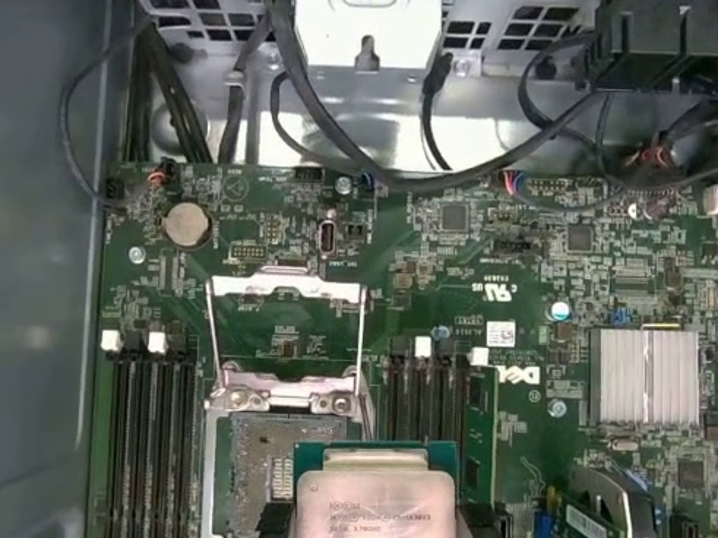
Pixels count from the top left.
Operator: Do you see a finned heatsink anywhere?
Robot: Yes
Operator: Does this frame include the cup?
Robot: No
